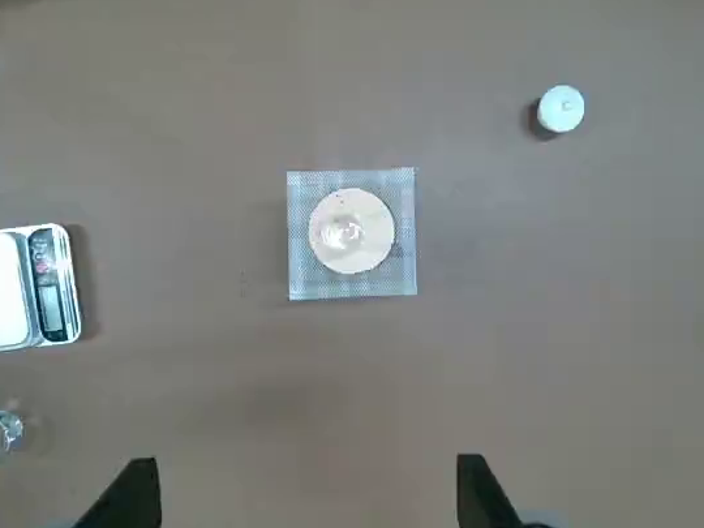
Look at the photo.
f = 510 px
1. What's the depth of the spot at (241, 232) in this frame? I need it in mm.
About 624 mm.
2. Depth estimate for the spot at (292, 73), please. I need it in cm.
About 61.8 cm.
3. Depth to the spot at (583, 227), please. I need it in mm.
About 619 mm.
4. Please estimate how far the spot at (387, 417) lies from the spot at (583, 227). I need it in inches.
About 13.2 in.
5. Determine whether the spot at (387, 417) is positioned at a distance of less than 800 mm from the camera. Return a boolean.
True
